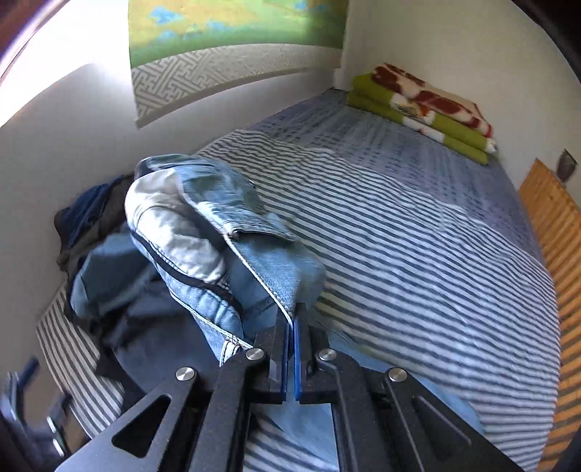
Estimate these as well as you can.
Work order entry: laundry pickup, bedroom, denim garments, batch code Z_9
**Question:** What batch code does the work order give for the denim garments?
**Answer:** Z_9

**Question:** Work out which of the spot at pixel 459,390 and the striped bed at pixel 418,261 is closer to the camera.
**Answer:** spot at pixel 459,390

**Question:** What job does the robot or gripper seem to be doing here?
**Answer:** Handling clothes on a bed

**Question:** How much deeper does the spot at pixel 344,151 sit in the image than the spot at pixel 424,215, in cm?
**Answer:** 17.1

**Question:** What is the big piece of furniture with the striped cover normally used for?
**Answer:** Sleeping

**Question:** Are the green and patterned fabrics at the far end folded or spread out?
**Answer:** Folded

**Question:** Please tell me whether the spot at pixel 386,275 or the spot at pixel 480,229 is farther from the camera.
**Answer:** spot at pixel 480,229

